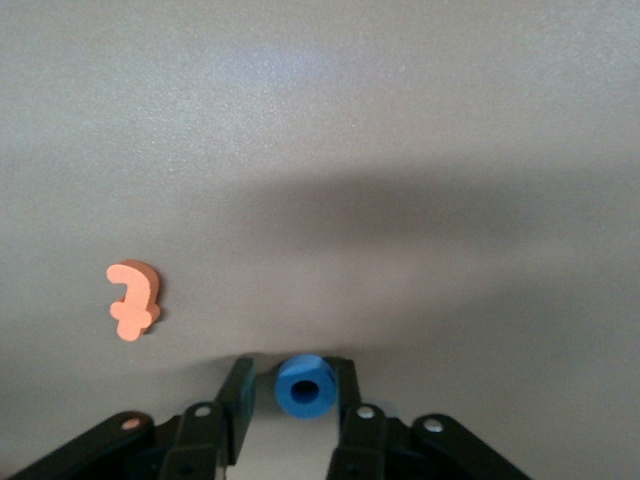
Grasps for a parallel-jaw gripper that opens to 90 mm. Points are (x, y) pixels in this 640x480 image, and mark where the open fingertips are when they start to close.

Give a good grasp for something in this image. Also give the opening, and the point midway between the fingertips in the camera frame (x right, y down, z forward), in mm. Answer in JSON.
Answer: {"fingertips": [[92, 295], [187, 296]], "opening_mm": 38, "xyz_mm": [-72, 22, 152]}

